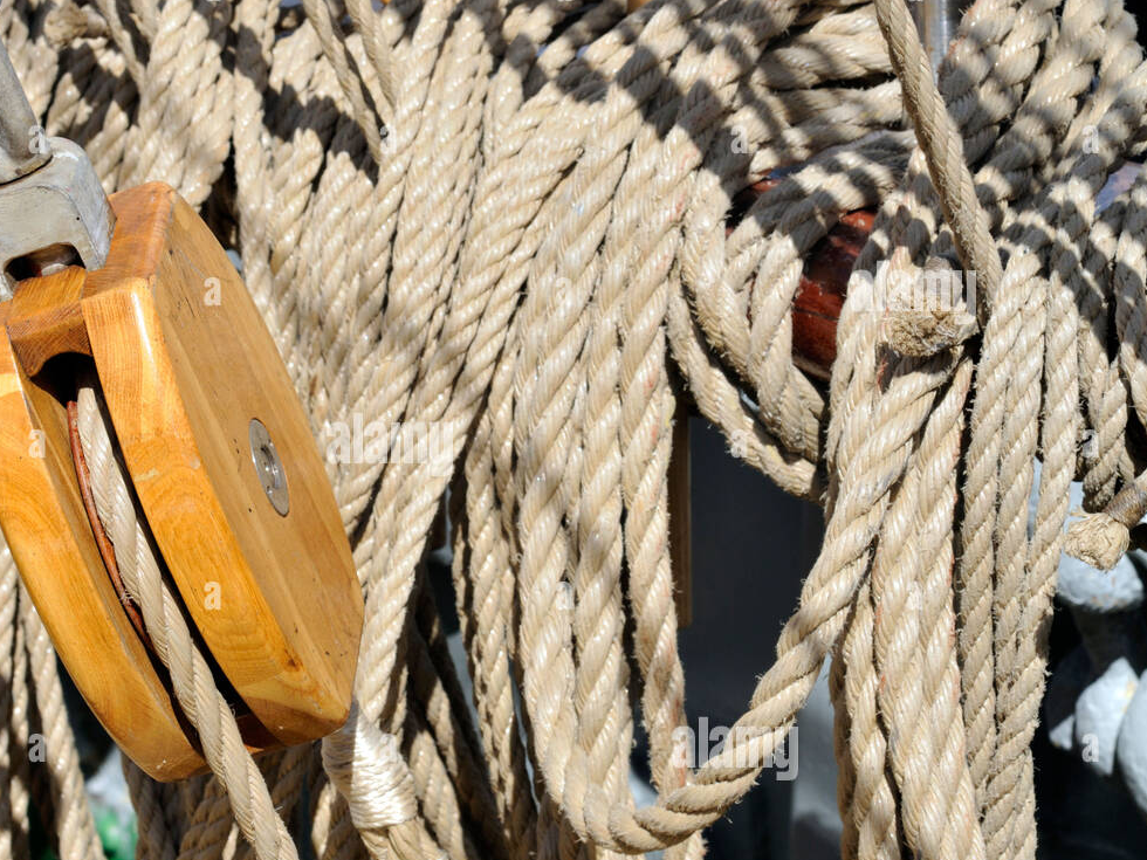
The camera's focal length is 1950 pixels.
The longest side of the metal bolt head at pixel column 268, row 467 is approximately 4 centimetres.
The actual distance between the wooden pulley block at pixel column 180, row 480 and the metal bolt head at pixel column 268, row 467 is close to 8 centimetres.
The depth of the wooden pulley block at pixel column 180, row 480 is 63 centimetres.
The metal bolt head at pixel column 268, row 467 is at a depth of 70 centimetres.
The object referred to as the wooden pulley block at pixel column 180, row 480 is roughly 19 centimetres long.
